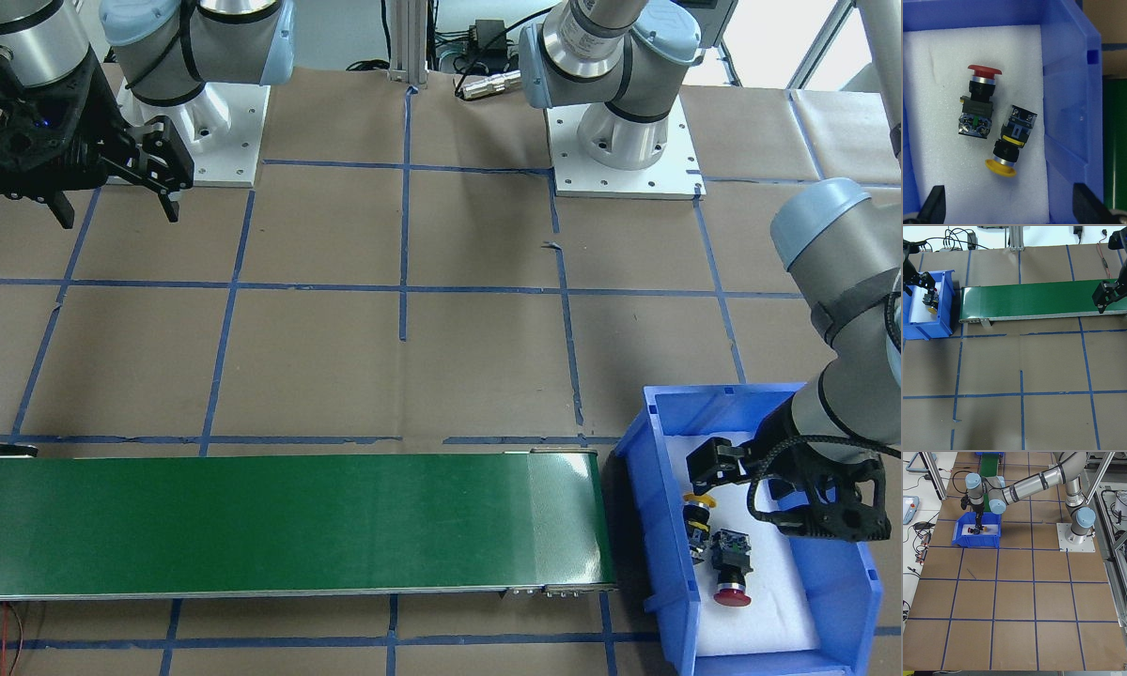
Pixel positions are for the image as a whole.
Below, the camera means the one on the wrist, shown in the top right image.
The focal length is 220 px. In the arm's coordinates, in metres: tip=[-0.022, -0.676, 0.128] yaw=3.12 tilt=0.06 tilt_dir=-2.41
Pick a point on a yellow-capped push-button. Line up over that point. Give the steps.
Yellow-capped push-button: pixel (1011, 140)
Spot straight below the gripper: (998, 158)
Offset right in the image ~ 0.014 m
Offset up in the image ~ 0.021 m
Image right, in the arm's axes = (cos(yaw), sin(yaw)) = (cos(3.12), sin(3.12)) = (-1.000, 0.022)
Image up, in the arm's axes = (-sin(yaw), cos(yaw)) = (-0.022, -1.000)
Move = offset right * image right + offset up * image up = 0.014 * (-1.000, 0.022) + 0.021 * (-0.022, -1.000) = (-0.014, -0.021) m
Target = tip + move = (-0.022, -0.676) + (-0.014, -0.021) = (-0.036, -0.697) m
Distance to move = sqrt((-0.014)**2 + (-0.021)**2) = 0.025 m
Lined up to begin with (within 0.02 m)? 0.025 >= 0.02, so no
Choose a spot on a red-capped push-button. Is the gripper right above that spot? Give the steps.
Red-capped push-button: pixel (977, 105)
Spot straight below the gripper: (998, 158)
Offset right in the image ~ -0.022 m
Offset up in the image ~ 0.061 m
Image right, in the arm's axes = (cos(yaw), sin(yaw)) = (cos(3.12), sin(3.12)) = (-1.000, 0.022)
Image up, in the arm's axes = (-sin(yaw), cos(yaw)) = (-0.022, -1.000)
Move = offset right * image right + offset up * image up = -0.022 * (-1.000, 0.022) + 0.061 * (-0.022, -1.000) = (0.021, -0.061) m
Target = tip + move = (-0.022, -0.676) + (0.021, -0.061) = (-0.001, -0.737) m
Distance to move = sqrt(0.021**2 + (-0.061)**2) = 0.065 m
Lined up (within 0.02 m)? 0.065 >= 0.02, so no
